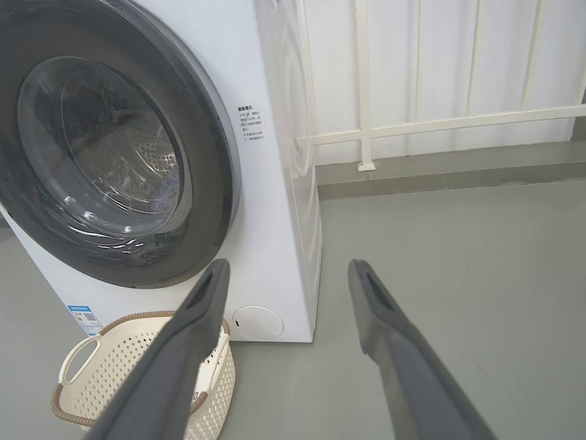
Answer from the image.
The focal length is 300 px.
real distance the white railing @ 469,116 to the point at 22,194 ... 125.4 cm.
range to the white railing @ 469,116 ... 104.9 cm.
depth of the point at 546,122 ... 103.9 cm.
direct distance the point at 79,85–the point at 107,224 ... 23.5 cm.
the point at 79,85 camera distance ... 41.8 cm.
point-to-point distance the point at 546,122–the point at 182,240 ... 125.0 cm.
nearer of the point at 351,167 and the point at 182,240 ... The point at 182,240.
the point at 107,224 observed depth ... 52.4 cm.
